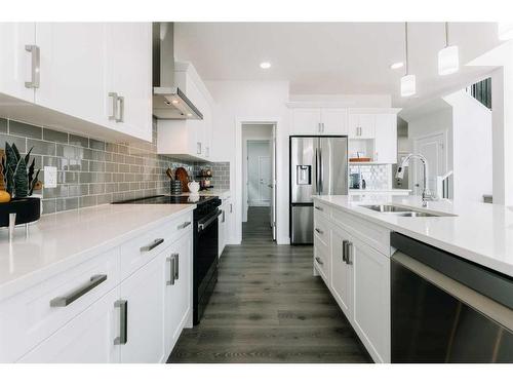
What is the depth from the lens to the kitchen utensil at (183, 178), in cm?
351.4
